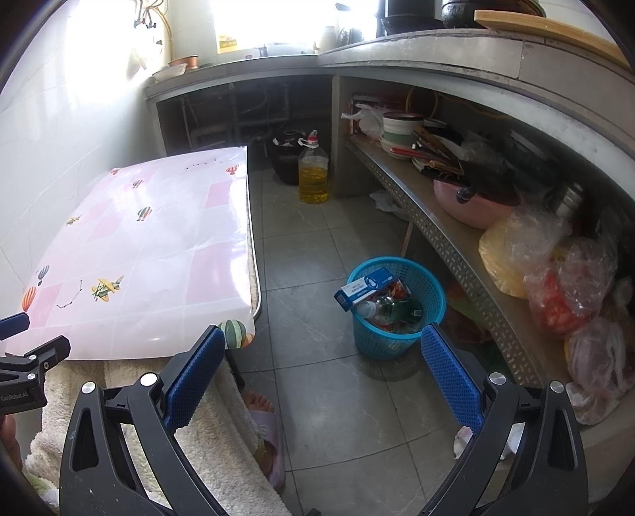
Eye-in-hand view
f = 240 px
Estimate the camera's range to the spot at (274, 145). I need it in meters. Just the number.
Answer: 1.211
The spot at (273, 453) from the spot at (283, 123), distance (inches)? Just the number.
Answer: 62.0
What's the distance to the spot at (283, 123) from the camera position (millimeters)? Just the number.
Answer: 1326
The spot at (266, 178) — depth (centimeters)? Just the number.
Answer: 140.5
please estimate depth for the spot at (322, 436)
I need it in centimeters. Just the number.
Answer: 48.2
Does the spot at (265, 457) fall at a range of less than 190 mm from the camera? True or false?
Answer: False.
